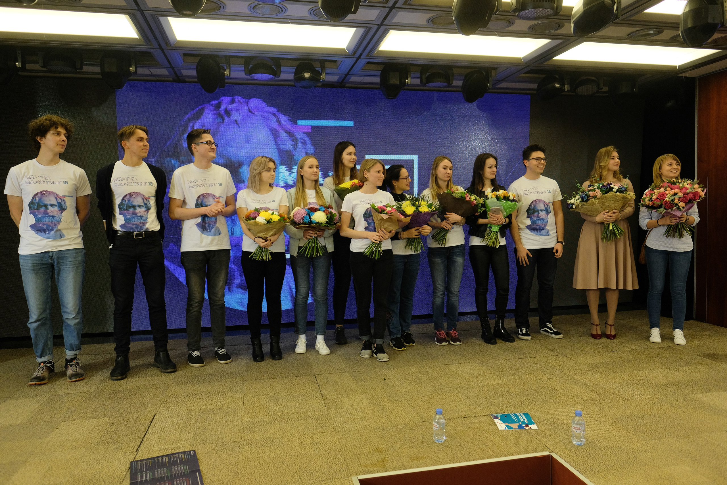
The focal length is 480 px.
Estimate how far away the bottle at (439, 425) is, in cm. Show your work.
Edges: (438, 408), (439, 442)
True size ≈ 17.8 cm
Size in the image = √((439 − 438)² + (442 − 408)²) = 34 px
Distance from the camera = focal length × true size ÷ size in the image = 480 × 17.8 ÷ 34 = 251.3 cm
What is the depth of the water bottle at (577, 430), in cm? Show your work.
Edges: (578, 410), (578, 445)
True size ≈ 17.9 cm
Size in the image = 445 − 410 = 35 px
Distance from the camera = focal length × true size ÷ size in the image = 480 × 17.9 ÷ 35 = 245.5 cm
